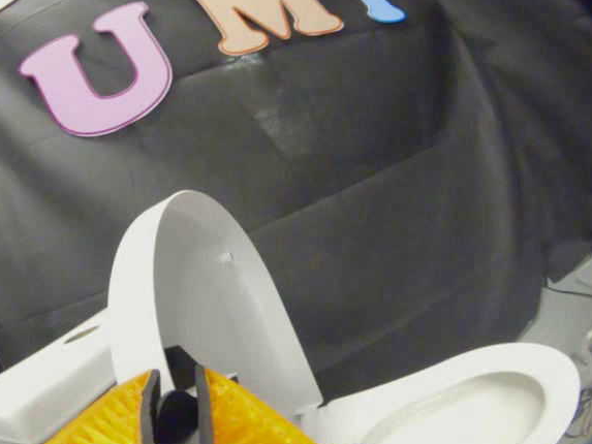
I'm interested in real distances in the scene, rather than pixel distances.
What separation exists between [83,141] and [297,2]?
607mm

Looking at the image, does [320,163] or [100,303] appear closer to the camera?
[100,303]

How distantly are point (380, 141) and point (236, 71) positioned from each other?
1.127 feet

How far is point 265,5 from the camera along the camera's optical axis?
0.608 meters

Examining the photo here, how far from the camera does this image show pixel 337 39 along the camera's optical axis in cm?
67.7

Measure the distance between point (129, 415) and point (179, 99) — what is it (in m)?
0.620

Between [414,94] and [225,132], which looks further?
[414,94]

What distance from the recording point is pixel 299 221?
2.136 ft

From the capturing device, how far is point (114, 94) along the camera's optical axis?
21.21 inches

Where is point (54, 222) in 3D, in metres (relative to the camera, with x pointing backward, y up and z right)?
(-0.507, 0.005, -0.438)

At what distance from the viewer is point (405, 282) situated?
734mm

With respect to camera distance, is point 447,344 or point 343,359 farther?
point 447,344

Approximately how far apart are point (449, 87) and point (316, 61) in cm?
42.3

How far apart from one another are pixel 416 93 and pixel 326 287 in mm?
577

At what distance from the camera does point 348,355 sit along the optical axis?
2.261ft

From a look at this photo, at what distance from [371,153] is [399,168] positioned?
0.081 metres

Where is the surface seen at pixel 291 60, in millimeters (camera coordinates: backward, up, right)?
(-640, 385, 18)

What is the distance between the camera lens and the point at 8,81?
0.464 metres

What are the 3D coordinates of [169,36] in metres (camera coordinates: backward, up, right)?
(-0.556, 0.438, -0.215)

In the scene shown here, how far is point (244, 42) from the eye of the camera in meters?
0.598

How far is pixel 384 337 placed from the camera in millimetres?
720
